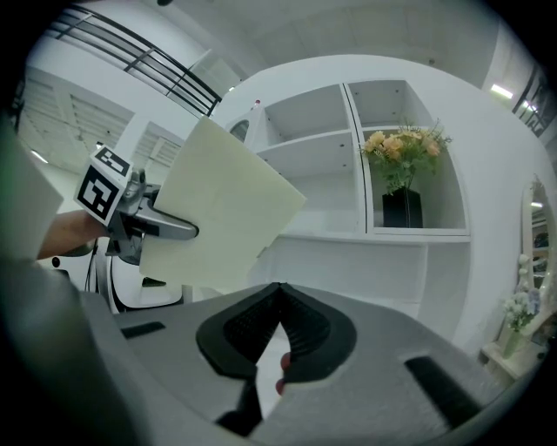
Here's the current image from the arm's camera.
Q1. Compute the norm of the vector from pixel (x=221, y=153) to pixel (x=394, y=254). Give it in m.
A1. roughly 0.623 m

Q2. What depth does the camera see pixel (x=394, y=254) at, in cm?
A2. roughly 40.7 cm

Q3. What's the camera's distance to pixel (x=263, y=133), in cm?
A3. roughly 57.9 cm

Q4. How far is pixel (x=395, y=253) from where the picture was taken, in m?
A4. roughly 0.405 m

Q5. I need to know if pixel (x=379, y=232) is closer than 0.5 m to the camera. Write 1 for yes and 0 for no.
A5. 1

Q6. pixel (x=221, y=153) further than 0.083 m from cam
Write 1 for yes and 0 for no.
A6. 1

